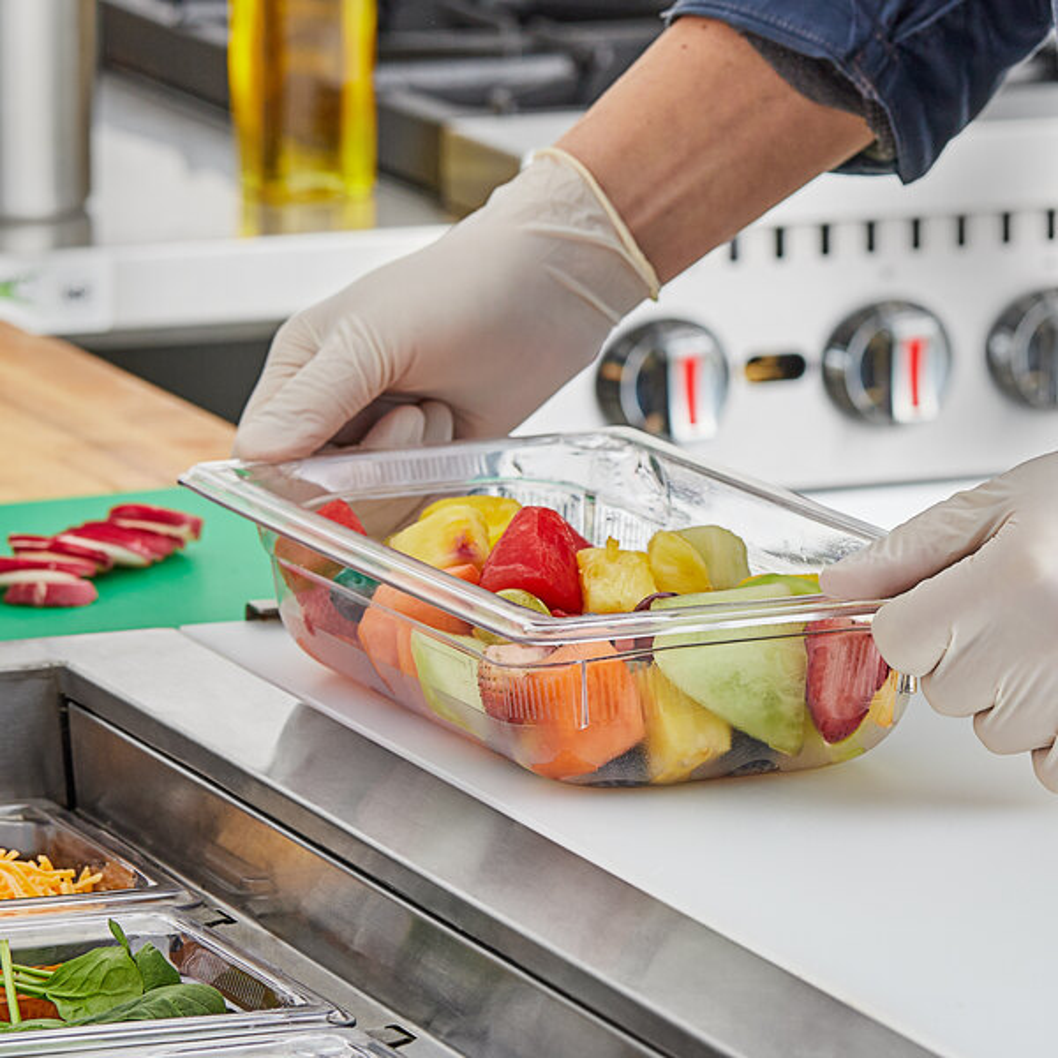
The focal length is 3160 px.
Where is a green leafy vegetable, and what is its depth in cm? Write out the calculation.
Position in the image: (166, 1004)
Edge pixels: (78, 1021), (221, 995)
Span in the image = √((221 − 78)² + (1021 − 995)²) = 145 px
Actual span ≈ 5.1 cm
Distance = focal length × actual span / span in the image = 3160 × 5.1 / 145 = 111.1 cm
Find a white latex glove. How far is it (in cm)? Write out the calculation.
Position in the image: (457, 320)
Edge pixels: (235, 439), (626, 231)
Span in the image = √((626 − 235)² + (439 − 231)²) = 443 px
Actual span ≈ 20.7 cm
Distance = focal length × actual span / span in the image = 3160 × 20.7 / 443 = 147.7 cm
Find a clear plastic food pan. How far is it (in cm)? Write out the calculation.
Position in the image: (554, 656)
Edge pixels: (184, 482), (908, 683)
Span in the image = √((908 − 184)² + (683 − 482)²) = 751 px
Actual span ≈ 28.3 cm
Distance = focal length × actual span / span in the image = 3160 × 28.3 / 751 = 119.1 cm
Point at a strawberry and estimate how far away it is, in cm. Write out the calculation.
Position in the image: (841, 676)
Edge pixels: (840, 741), (841, 619)
Span in the image = √((841 − 840)² + (741 − 619)²) = 122 px
Actual span ≈ 4.4 cm
Distance = focal length × actual span / span in the image = 3160 × 4.4 / 122 = 114.0 cm
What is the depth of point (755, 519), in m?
1.293
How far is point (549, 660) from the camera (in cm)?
112.4
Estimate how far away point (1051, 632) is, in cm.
109.8
